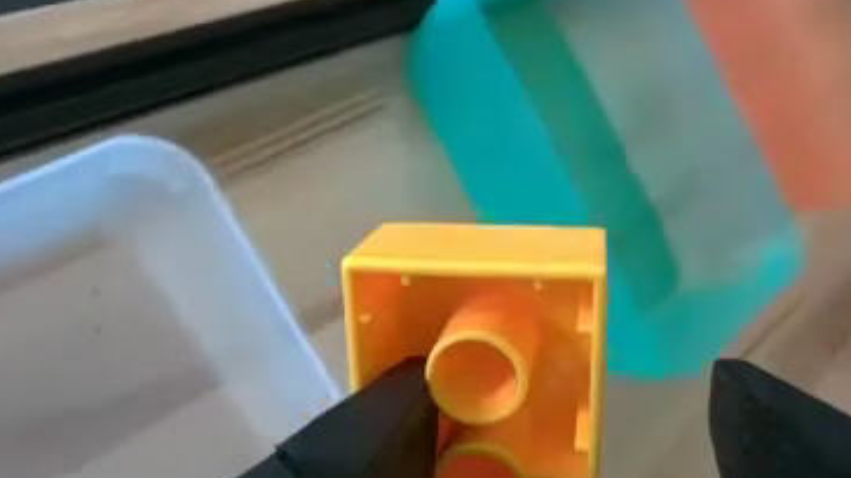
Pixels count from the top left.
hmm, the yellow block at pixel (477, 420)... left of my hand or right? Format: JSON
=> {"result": "left"}
